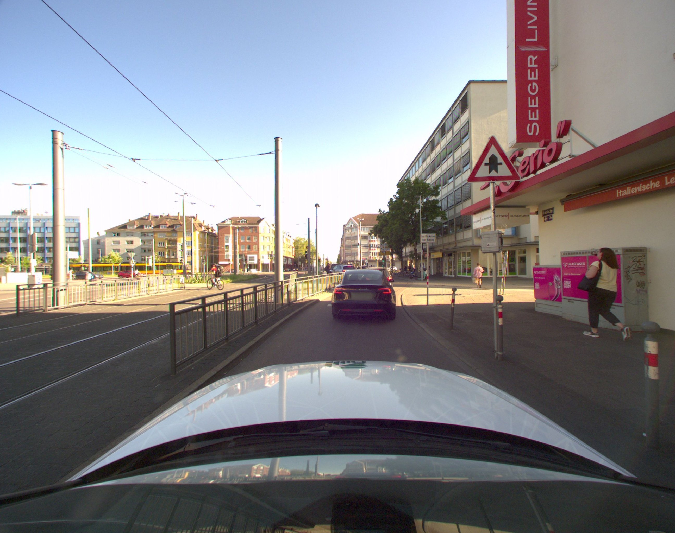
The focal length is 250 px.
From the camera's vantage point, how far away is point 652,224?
5.10m

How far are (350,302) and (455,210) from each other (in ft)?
87.8

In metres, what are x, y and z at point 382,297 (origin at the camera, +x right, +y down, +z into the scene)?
(1.06, 0.85, 6.72)

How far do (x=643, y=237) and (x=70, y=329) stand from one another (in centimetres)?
1297

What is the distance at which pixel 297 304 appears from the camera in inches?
369

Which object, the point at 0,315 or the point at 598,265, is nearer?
the point at 598,265

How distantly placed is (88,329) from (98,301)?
21.3 ft

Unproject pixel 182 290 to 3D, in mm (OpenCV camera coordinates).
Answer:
(-10103, 1612, 15936)

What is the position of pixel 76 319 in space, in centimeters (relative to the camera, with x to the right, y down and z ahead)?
(-770, 155, 732)

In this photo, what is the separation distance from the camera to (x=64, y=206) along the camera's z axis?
943cm

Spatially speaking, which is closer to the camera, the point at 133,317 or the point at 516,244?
the point at 133,317

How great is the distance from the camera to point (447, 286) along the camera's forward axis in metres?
17.4

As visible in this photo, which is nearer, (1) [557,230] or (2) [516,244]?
(1) [557,230]

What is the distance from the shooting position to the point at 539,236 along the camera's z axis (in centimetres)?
787

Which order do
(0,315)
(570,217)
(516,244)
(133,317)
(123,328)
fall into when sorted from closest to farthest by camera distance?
(123,328) < (570,217) < (133,317) < (0,315) < (516,244)

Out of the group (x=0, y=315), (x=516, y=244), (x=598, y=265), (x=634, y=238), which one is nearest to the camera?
(x=598, y=265)

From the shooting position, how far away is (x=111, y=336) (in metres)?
5.36

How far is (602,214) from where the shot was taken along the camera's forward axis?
238 inches

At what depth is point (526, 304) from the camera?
8.92m

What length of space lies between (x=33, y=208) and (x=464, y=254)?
41084 mm

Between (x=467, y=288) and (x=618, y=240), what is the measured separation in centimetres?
1066

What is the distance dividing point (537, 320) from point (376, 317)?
4039mm

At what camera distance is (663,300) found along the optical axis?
494 centimetres
